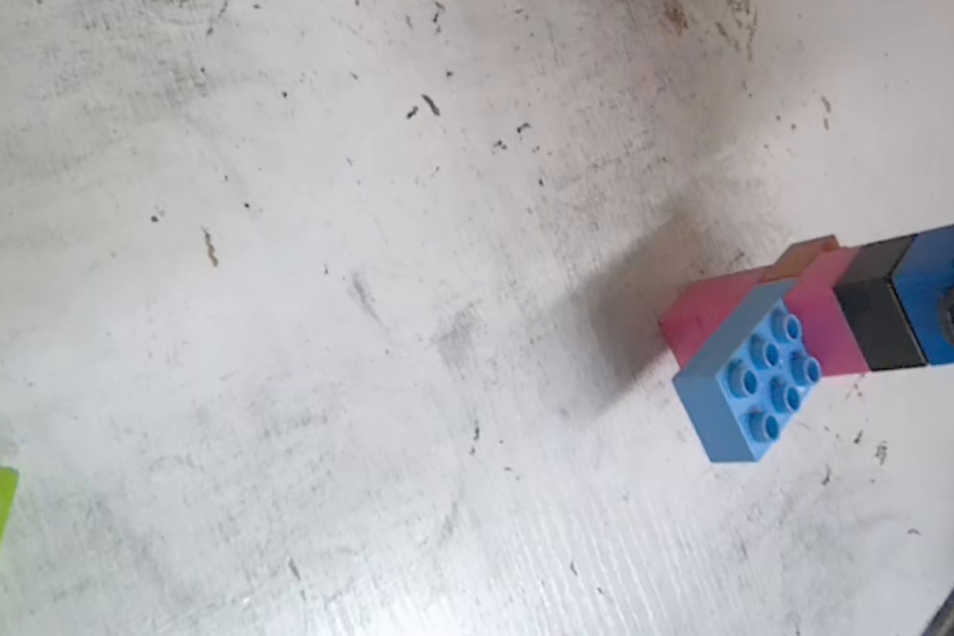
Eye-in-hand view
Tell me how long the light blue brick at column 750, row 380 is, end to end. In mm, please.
around 52 millimetres
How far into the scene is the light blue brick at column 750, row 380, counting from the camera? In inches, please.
around 12.0 inches
